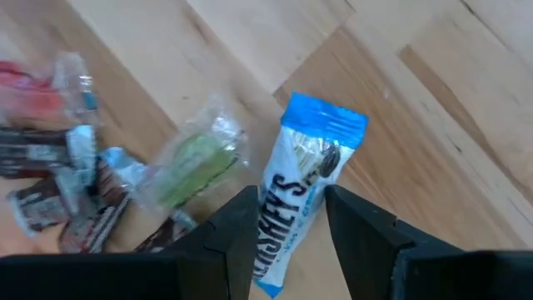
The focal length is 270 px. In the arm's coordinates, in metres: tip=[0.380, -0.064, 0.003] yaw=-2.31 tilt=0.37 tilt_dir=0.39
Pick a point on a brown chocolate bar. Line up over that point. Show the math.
Brown chocolate bar: at (37, 201)
Where the gripper would land: (297, 195)
Gap right in the image ~ -0.134 m
Gap up in the image ~ -0.014 m
Image right, in the arm's axes = (cos(yaw), sin(yaw)) = (cos(-2.31), sin(-2.31)) = (-0.674, -0.739)
Image up, in the arm's axes = (-sin(yaw), cos(yaw)) = (0.739, -0.674)
Move = gap right * image right + gap up * image up = -0.134 * (-0.674, -0.739) + (-0.014) * (0.739, -0.674) = (0.080, 0.108) m
New position = tip + move = (0.380, -0.064) + (0.080, 0.108) = (0.460, 0.044) m
Distance to move = sqrt(0.080**2 + 0.108**2) = 0.134 m
Lined up before the move (within 0.02 m)? 0.134 >= 0.02, so no
